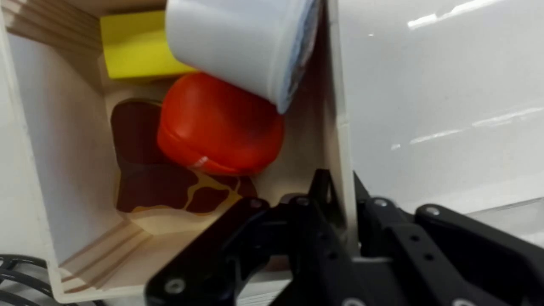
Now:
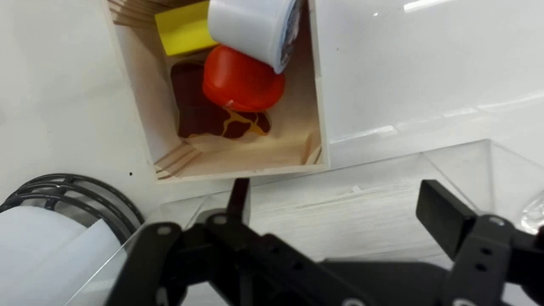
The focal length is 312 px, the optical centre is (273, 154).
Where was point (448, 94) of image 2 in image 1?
[492, 142]
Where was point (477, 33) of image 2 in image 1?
[527, 63]
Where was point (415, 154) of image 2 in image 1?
hidden
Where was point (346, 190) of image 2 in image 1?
hidden
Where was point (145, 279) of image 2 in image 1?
on the gripper
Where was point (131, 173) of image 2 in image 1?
hidden
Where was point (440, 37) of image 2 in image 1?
[478, 70]
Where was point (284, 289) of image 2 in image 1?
on the gripper
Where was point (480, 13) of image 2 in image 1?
[530, 38]
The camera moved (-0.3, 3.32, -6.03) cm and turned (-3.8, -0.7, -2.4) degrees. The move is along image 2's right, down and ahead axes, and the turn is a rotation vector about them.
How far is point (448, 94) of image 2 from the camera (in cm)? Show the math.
Match in image 1: (492, 142)
Lens distortion: small
With the camera's turn undone = (492, 142) rotated by (3.8, 0.7, 2.4) degrees = (499, 130)
Disparity in x = 499 − 448 = 51 px
Pixels from centre = 499 − 273 = 226 px
Depth = (focal length × move right − pixels from centre × move ahead) / disparity = (312 × (-0.3) − 226 × (-6.03)) / 51 = (-93.6 − (-1362.78)) / 51 = 1269.18 / 51 = 24.9 cm
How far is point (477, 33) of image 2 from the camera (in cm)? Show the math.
Match in image 1: (527, 63)
Lens distortion: small
With the camera's turn undone = (527, 63) rotated by (3.8, 0.7, 2.4) degrees = (543, 50)
Disparity in x = 543 − 477 = 66 px
Pixels from centre = 543 − 273 = 270 px
Depth = (focal length × move right − pixels from centre × move ahead) / disparity = (312 × (-0.3) − 270 × (-6.03)) / 66 = (-93.6 − (-1628.1)) / 66 = 1534.5 / 66 = 23.2 cm
